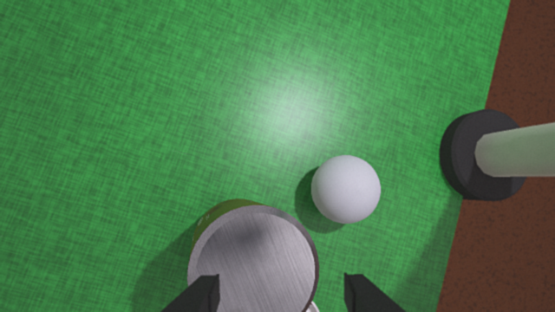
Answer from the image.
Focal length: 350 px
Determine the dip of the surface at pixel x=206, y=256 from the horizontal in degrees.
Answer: 0
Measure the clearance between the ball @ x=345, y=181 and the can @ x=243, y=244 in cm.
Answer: 3.3
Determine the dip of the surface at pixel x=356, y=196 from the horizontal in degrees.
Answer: 12
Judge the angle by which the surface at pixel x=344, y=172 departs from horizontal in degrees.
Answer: 37
